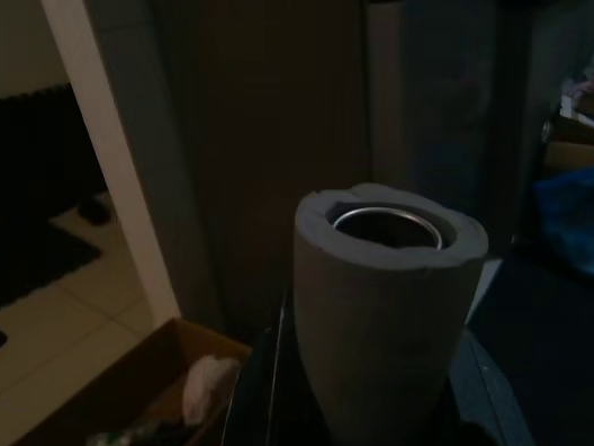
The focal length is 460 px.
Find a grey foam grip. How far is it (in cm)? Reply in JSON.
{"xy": [379, 310], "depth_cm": 5.8}
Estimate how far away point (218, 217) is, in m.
0.912
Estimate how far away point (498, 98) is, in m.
1.002
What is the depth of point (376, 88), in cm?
60.5
